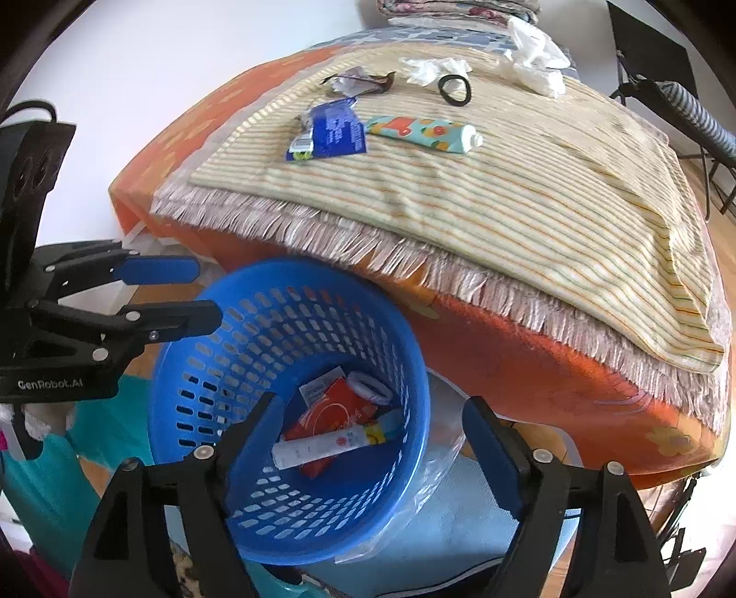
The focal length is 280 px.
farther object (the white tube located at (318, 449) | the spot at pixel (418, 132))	The white tube located at (318, 449).
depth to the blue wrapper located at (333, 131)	7.6 inches.
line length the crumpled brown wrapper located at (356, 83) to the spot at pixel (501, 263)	10.8 inches.
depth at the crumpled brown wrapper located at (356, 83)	9.4 inches.
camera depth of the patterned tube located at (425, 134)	7.2 inches.
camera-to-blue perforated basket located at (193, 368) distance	10.1 inches.
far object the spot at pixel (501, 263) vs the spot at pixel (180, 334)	The spot at pixel (501, 263).
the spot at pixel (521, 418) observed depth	10.1 inches.
